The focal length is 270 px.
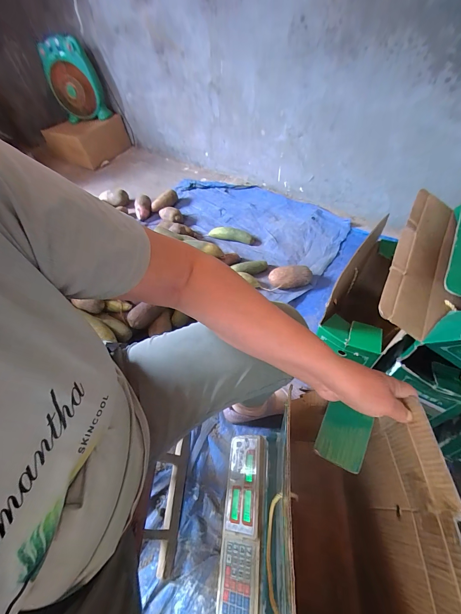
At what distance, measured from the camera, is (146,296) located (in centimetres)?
30.3

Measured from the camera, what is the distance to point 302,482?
561mm

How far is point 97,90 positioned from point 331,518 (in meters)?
1.719

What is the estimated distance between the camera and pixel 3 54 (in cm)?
116.9

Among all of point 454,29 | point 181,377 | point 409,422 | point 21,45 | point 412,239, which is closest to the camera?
point 409,422

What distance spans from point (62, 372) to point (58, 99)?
159.8 centimetres

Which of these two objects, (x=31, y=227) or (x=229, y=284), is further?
(x=229, y=284)

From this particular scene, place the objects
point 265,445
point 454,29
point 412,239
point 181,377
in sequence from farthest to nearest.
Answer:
point 454,29 > point 265,445 > point 412,239 > point 181,377

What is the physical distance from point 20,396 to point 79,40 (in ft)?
4.843

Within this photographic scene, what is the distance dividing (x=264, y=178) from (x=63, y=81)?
3.146 ft

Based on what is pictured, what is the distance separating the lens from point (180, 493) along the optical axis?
25.07 inches

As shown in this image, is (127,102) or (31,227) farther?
(127,102)

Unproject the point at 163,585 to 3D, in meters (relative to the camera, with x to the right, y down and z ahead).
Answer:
(-0.137, 0.572, 0.549)

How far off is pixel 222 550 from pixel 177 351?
0.485 m

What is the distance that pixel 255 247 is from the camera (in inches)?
43.10

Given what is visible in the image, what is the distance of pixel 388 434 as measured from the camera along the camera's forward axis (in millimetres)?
353

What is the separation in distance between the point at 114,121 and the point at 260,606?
1.803m

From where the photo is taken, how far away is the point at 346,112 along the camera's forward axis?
0.908 meters

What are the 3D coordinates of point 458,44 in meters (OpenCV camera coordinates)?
(0.594, -0.686, 0.698)

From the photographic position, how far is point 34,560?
206 millimetres

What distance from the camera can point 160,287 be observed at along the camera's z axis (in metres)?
0.294

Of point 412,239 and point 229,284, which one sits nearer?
point 229,284

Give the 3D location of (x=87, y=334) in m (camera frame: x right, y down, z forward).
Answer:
(-0.127, 0.025, 0.238)
